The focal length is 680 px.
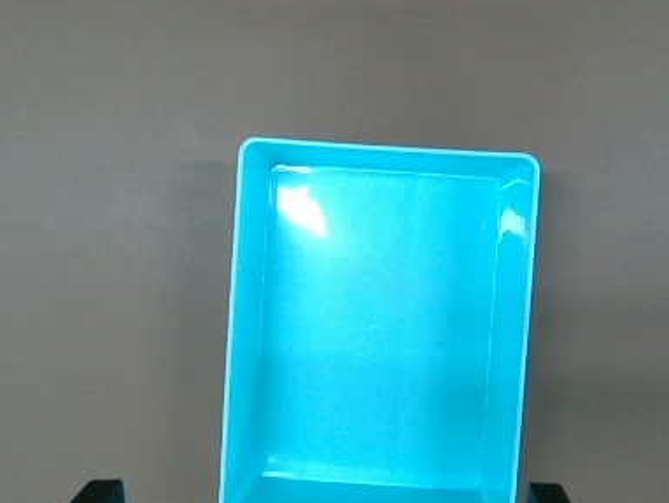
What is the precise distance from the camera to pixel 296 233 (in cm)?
64.5

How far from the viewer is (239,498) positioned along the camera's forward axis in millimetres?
589

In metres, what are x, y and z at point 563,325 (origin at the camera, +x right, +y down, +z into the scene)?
(0.218, 0.070, 0.634)

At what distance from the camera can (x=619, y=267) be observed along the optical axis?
2.071 feet

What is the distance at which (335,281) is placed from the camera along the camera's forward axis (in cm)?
64.4

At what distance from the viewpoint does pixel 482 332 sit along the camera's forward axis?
63.9 cm

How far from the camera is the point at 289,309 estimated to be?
64.7 cm

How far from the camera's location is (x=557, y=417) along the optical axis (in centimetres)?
63.6

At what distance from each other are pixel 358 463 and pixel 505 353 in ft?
0.59

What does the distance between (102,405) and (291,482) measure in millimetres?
195

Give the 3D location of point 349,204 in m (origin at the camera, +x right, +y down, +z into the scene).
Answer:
(0.015, -0.044, 0.643)

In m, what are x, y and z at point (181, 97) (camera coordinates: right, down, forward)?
(-0.143, -0.145, 0.649)

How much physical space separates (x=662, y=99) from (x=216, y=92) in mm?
422

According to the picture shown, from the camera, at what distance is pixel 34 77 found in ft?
2.15

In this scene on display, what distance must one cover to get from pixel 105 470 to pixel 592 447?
46.8 centimetres

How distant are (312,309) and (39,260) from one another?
264mm

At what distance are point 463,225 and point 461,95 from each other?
0.12 m

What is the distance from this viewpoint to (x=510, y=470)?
0.55 m
